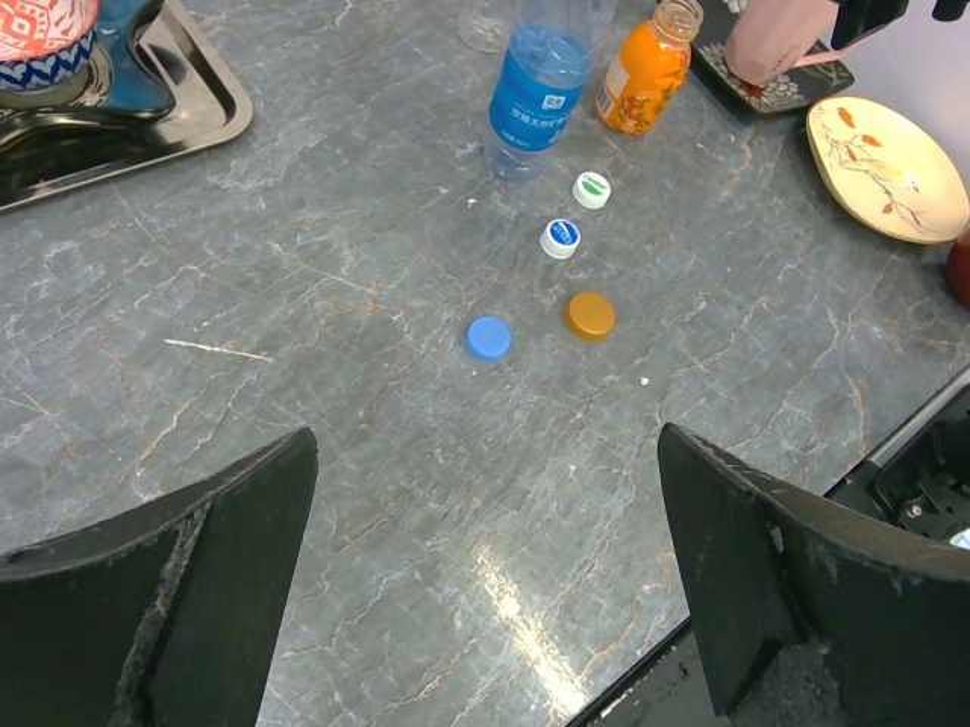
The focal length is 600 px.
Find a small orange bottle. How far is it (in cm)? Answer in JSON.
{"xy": [647, 71], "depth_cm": 51.4}
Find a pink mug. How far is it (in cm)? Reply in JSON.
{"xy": [773, 37], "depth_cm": 59.2}
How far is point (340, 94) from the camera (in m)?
0.504
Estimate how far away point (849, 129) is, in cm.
66.4
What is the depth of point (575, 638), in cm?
37.0
